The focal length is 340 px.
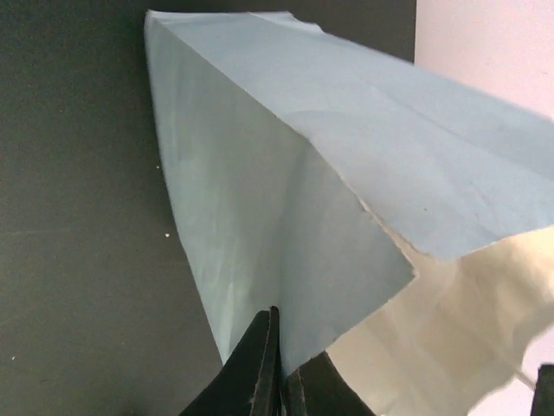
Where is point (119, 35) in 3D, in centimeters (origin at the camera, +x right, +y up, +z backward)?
(-10.9, 12.1, -23.3)

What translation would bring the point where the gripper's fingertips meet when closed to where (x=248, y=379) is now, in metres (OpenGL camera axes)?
(-0.006, 0.004, 0.038)

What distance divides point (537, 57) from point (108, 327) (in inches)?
25.95

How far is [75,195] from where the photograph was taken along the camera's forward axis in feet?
0.86

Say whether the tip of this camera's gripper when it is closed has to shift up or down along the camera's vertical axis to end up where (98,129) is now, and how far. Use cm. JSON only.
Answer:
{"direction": "up", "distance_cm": 9.4}

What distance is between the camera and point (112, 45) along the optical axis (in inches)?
9.14

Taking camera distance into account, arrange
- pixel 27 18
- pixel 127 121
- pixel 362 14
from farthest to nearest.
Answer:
pixel 362 14 > pixel 127 121 > pixel 27 18

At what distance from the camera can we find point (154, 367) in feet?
1.46

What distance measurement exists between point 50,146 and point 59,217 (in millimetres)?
58

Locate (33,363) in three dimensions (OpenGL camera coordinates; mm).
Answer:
(-222, -139, -305)

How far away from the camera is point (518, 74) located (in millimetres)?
517

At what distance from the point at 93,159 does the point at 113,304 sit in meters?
0.16

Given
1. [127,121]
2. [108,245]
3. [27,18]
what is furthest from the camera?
[108,245]

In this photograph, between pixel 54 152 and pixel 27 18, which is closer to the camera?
pixel 27 18

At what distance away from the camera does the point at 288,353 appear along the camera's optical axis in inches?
2.63

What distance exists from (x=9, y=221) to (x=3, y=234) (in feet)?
0.03

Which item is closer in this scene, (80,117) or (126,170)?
(80,117)

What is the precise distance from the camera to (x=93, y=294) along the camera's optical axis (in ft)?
1.04

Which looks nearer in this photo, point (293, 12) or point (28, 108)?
point (28, 108)

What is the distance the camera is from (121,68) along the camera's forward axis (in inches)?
9.61

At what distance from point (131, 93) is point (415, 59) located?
546 millimetres

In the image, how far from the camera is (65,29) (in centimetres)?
20.9

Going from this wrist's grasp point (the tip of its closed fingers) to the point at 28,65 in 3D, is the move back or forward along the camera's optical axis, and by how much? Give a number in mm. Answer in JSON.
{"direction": "forward", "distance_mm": 109}

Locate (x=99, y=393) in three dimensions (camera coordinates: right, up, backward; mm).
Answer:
(-207, -212, -389)

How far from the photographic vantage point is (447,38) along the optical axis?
549 mm

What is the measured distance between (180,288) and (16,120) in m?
0.25

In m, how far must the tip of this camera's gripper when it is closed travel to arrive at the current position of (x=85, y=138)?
0.23
